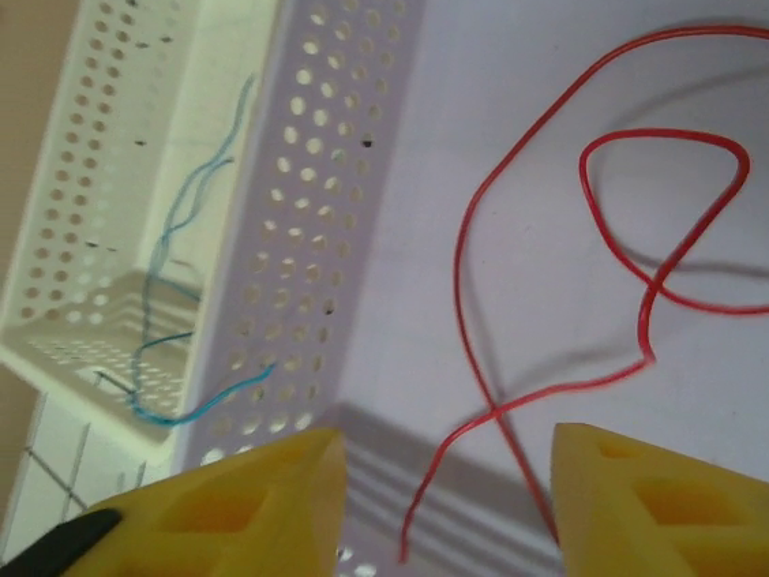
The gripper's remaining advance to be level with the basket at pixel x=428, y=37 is 24.7 centimeters.
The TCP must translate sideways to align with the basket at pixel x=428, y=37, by 0.7 centimeters to the left.
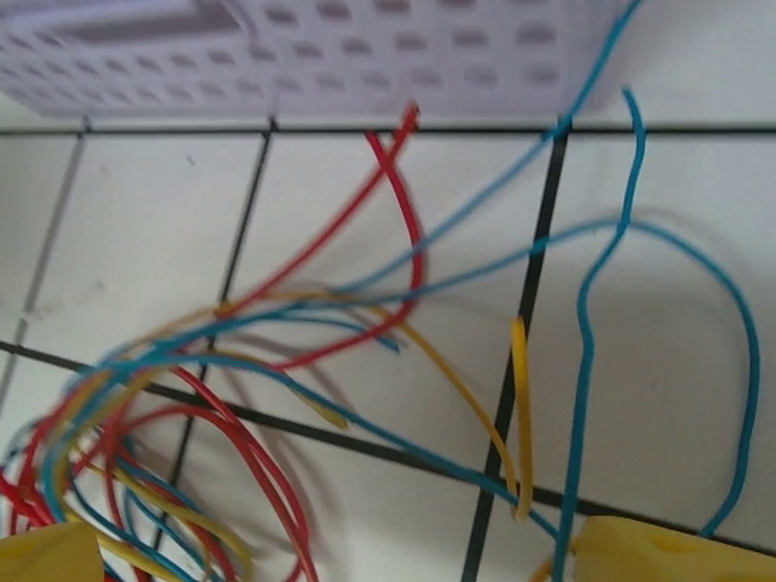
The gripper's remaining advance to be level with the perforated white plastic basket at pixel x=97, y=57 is 13.2 centimeters.
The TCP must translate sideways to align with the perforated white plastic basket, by 7.6 centimeters to the left.
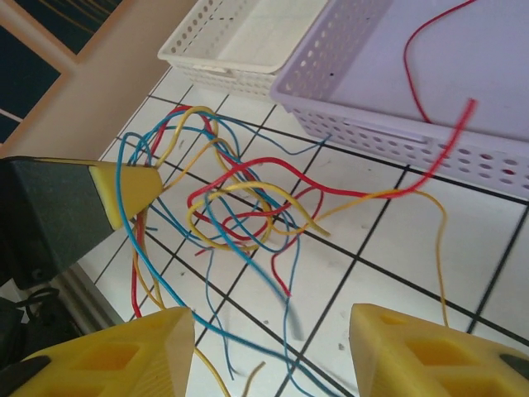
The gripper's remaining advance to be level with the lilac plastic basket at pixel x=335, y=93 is 34.6 centimeters.
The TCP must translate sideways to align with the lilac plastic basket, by 8.3 centimeters to the right.
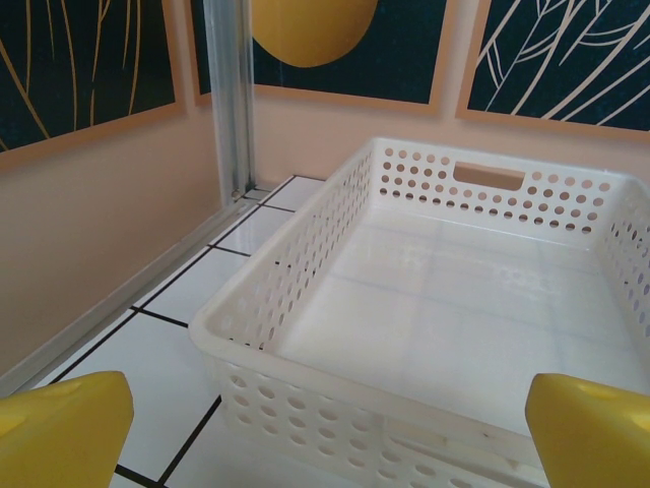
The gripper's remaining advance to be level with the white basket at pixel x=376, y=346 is 15.0 centimeters.
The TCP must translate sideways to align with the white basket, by 3.5 centimeters to the right.
